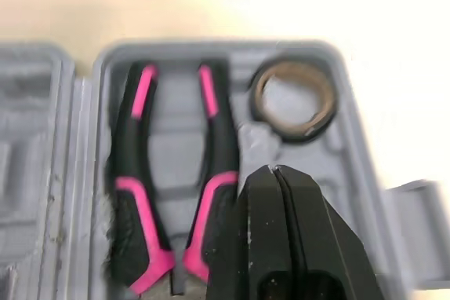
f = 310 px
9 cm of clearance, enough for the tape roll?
yes
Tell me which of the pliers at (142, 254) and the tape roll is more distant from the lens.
the tape roll
